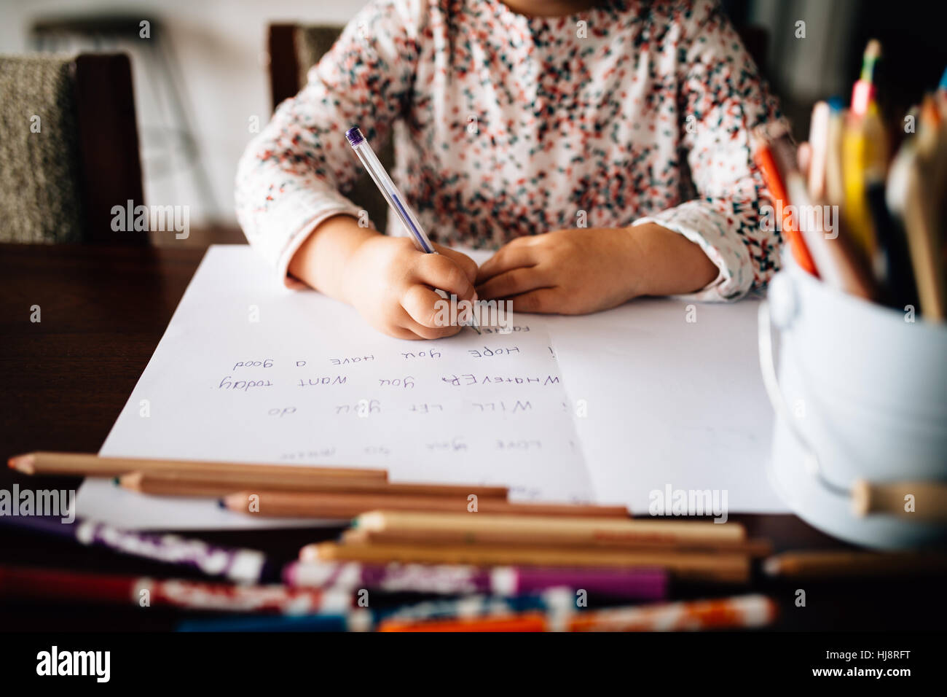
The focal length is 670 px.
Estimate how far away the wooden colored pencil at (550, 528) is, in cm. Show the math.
Edges: (352, 525), (747, 535)
Actual span across the view ≈ 15.1 cm
Apparent span = √((747 − 352)² + (535 − 525)²) = 395 px
Distance from the camera = focal length × actual span / apparent span = 670 × 15.1 / 395 = 25.6 cm
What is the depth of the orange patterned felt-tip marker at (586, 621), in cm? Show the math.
Edges: (378, 631), (774, 603)
Actual span across the view ≈ 13.9 cm
Apparent span = √((774 − 378)² + (631 − 603)²) = 397 px
Distance from the camera = focal length × actual span / apparent span = 670 × 13.9 / 397 = 23.5 cm
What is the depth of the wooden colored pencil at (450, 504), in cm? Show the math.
Edges: (222, 504), (629, 512)
Actual span across the view ≈ 17.0 cm
Apparent span = √((629 − 222)² + (512 − 504)²) = 407 px
Distance from the camera = focal length × actual span / apparent span = 670 × 17.0 / 407 = 28.0 cm
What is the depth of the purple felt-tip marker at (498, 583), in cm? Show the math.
Edges: (282, 576), (667, 586)
Actual span across the view ≈ 14.2 cm
Apparent span = √((667 − 282)² + (586 − 576)²) = 385 px
Distance from the camera = focal length × actual span / apparent span = 670 × 14.2 / 385 = 24.7 cm
